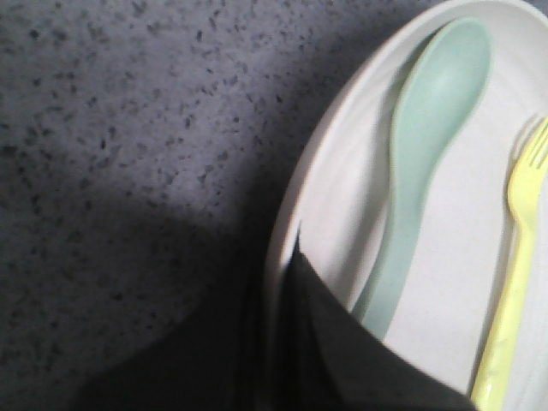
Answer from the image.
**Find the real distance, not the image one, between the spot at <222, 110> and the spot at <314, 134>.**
Looks like 0.032 metres.

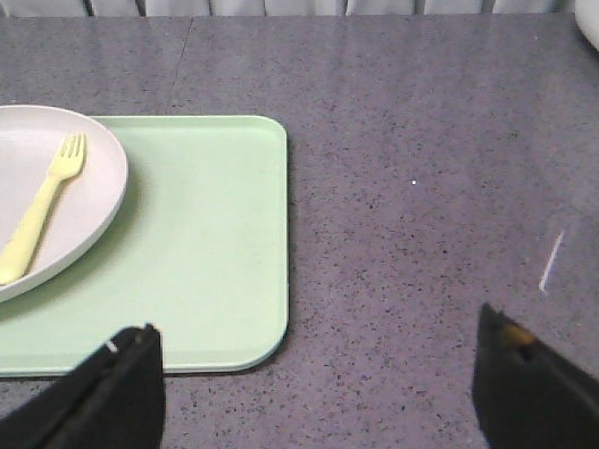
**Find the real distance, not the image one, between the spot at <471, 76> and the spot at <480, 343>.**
Looks like 0.534 metres.

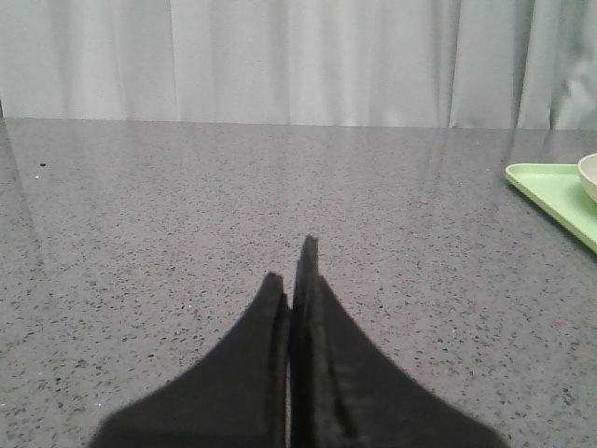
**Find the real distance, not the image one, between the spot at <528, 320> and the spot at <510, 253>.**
Looks like 0.087 metres.

